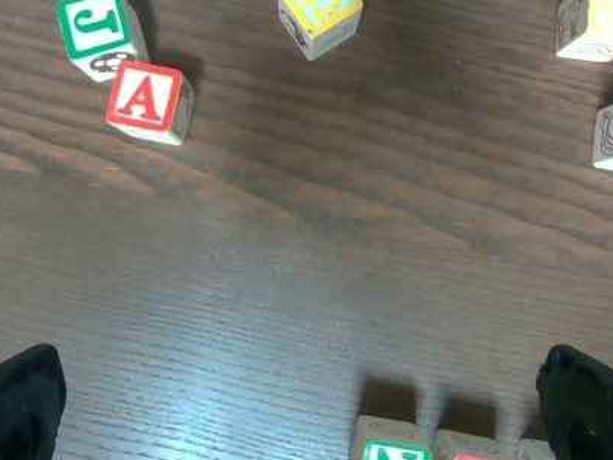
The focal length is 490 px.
sensor-to-red-bordered cube at (x=153, y=99) distance: 22 cm
viewer distance to the green-R wooden cube at (x=97, y=15): 23 cm
the red-bordered cube at (x=153, y=99) span across: 4 cm
